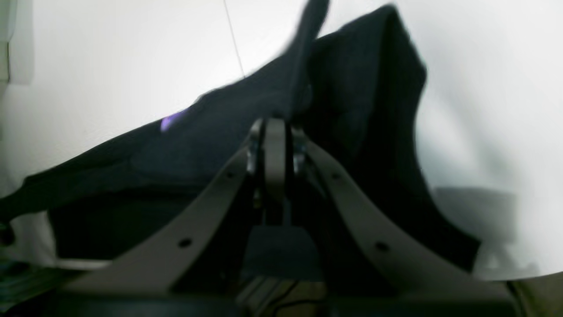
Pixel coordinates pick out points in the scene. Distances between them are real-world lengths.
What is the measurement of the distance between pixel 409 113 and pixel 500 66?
61 millimetres

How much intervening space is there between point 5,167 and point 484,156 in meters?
0.991

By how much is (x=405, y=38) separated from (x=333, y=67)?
5.4 cm

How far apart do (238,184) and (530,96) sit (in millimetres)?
189

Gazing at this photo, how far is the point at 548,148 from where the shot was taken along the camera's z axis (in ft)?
0.482

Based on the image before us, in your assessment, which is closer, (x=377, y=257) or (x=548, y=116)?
(x=377, y=257)

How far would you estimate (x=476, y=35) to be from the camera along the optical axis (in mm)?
157

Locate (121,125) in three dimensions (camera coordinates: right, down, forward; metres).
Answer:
(-0.237, -0.049, 0.353)

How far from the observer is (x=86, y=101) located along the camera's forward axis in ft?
1.277

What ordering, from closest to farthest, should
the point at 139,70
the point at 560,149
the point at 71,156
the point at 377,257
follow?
1. the point at 377,257
2. the point at 560,149
3. the point at 139,70
4. the point at 71,156

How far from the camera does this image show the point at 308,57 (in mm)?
188

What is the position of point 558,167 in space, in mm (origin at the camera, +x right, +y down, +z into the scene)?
(171, 5, 146)

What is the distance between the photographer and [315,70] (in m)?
0.186

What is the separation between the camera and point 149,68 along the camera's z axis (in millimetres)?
309

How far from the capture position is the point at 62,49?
1.336 ft

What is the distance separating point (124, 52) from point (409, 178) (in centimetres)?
38.0

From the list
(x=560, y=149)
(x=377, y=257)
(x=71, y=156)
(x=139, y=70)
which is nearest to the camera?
(x=377, y=257)

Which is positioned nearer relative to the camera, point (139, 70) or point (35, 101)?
point (139, 70)

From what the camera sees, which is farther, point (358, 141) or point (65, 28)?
point (65, 28)

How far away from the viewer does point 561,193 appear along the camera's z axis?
14.7 centimetres

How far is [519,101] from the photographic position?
0.151 meters

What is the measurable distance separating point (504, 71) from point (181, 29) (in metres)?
0.301

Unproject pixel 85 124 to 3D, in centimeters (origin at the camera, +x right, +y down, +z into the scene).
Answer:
(-33.1, -5.8, 40.1)
